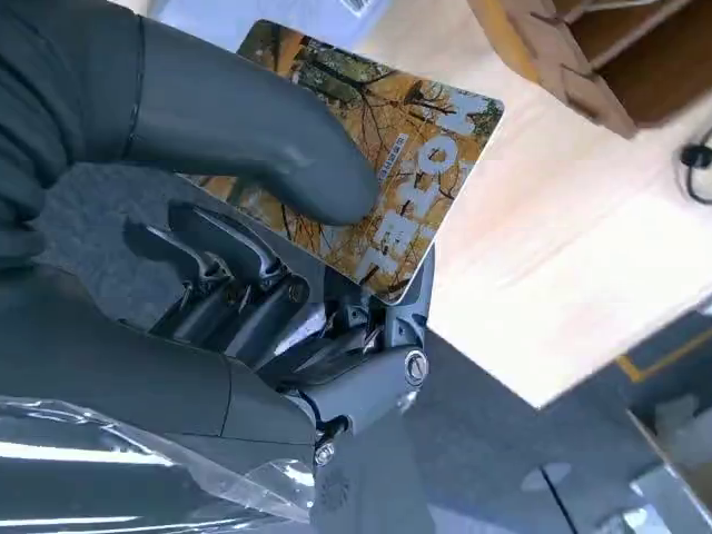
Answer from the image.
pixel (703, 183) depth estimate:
423 millimeters
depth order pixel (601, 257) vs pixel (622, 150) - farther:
pixel (601, 257)
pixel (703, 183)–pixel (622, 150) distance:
111 millimeters
